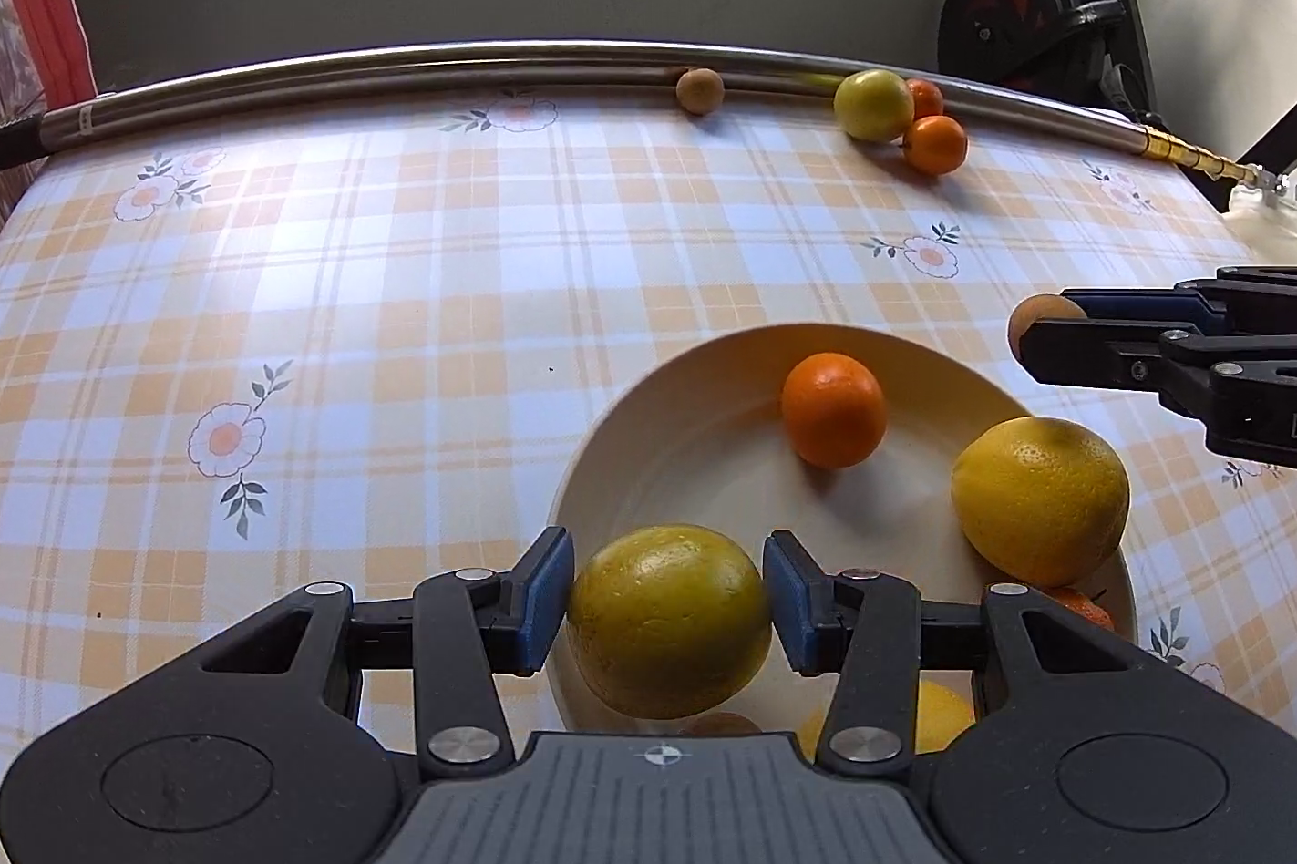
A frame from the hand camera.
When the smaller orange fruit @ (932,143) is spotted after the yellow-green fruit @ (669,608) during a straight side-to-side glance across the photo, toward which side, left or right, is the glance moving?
right
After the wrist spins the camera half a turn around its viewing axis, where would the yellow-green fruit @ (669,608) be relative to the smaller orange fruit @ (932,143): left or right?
right
